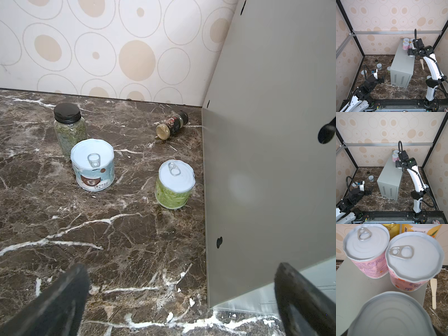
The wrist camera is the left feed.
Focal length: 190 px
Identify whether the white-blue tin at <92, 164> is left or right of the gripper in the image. left
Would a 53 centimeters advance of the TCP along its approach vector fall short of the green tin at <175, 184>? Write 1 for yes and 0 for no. 0
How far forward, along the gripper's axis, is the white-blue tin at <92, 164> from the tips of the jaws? 24.7 centimeters
